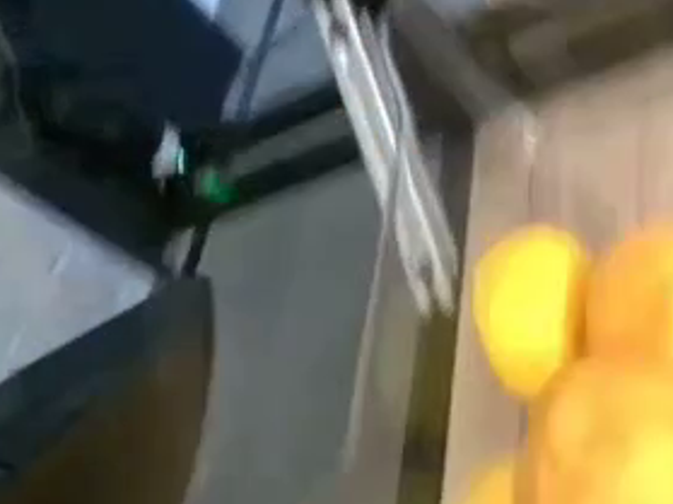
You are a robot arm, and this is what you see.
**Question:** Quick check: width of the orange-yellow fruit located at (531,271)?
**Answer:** 3.9 centimetres

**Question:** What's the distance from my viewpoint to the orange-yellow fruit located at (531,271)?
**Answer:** 27.8 centimetres

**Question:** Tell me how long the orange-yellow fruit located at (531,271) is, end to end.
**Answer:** 6.0 centimetres

